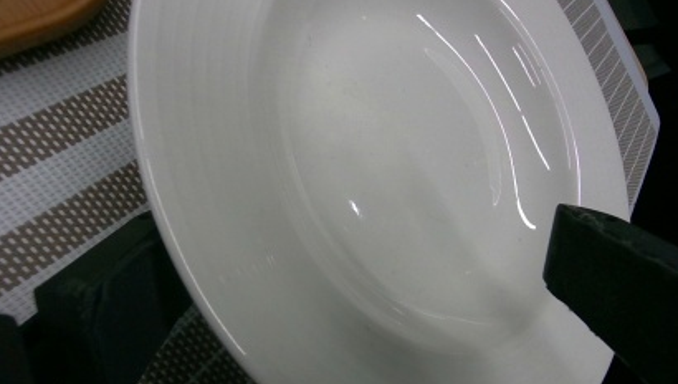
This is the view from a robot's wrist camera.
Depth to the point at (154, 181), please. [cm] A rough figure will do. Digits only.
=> 7
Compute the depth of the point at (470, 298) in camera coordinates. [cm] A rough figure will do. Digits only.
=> 14
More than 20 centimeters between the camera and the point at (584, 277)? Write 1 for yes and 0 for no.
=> 0
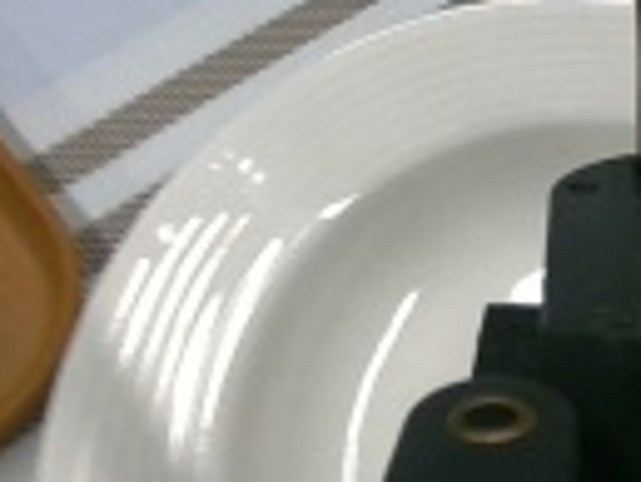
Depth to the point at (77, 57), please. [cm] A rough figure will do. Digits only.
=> 29
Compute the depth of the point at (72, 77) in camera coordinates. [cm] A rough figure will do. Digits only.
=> 28
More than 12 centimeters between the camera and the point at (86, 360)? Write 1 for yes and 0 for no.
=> 1
